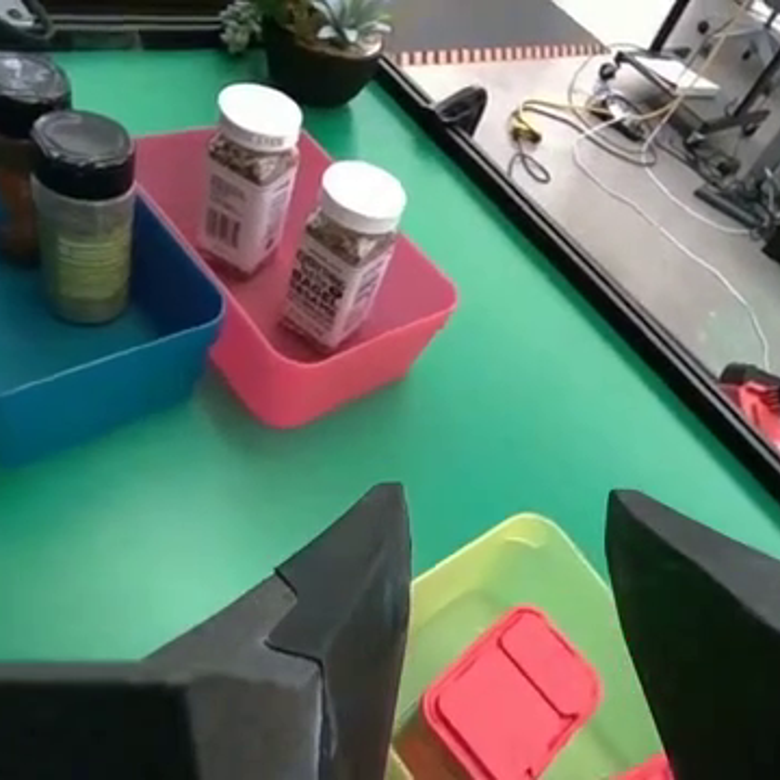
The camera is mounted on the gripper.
[request] If you were moving the blue tray at x=27, y=356 instead, would you move it right or left, as the camera sees it, to put it dead centre?
[reply] Right
[request] After mirroring the image top-to-bottom, is the blue tray at x=27, y=356 on the left or right side?
[reply] Left
